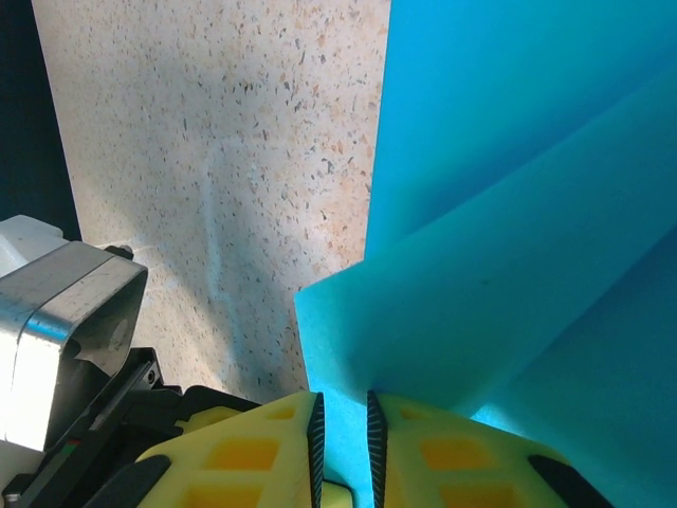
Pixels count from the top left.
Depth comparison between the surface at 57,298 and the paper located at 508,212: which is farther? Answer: The surface at 57,298
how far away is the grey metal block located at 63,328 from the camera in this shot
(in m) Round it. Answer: 0.10 m
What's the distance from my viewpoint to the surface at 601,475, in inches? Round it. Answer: 3 in
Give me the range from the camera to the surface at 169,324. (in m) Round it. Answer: 0.30 m
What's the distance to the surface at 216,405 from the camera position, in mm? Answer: 156 mm
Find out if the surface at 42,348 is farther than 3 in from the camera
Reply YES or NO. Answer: YES
